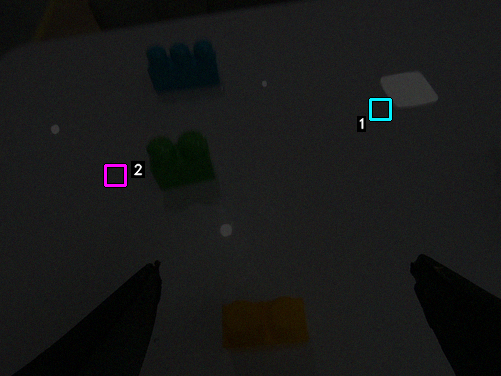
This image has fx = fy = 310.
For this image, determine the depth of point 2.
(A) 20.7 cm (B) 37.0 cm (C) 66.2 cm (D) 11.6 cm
(B) 37.0 cm

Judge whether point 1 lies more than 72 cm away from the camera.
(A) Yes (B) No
(B) No

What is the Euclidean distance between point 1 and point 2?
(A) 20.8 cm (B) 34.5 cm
(B) 34.5 cm

